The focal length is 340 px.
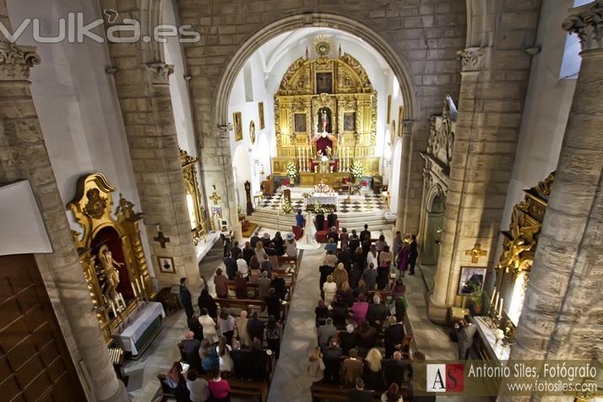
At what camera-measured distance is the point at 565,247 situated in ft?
12.6

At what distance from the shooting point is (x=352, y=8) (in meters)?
10.1

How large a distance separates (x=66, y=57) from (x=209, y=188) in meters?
6.77

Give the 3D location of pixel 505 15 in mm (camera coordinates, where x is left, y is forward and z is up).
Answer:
(-3640, 6065, 3313)

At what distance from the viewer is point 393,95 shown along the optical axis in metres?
17.0

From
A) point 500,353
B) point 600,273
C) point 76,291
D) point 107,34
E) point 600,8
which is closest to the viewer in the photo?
point 600,8

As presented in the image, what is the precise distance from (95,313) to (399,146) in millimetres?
12988

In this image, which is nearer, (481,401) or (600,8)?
(600,8)

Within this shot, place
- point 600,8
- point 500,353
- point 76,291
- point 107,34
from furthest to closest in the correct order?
1. point 107,34
2. point 500,353
3. point 76,291
4. point 600,8

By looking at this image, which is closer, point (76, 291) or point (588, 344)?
point (588, 344)

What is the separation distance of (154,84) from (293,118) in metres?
14.5

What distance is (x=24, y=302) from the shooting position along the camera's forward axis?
454cm

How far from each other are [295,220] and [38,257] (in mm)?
11143

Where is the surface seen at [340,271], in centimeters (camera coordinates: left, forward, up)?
(-94, 810, -169)

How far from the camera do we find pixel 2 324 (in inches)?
168

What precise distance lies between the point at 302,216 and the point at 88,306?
9.04m

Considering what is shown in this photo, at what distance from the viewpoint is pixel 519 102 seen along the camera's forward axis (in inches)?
254

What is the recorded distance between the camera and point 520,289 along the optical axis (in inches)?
241

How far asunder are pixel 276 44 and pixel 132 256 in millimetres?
14597

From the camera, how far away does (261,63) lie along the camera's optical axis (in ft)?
61.7

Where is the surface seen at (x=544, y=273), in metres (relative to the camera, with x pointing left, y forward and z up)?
(-2.89, 4.05, -0.86)

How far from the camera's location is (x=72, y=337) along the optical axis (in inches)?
203
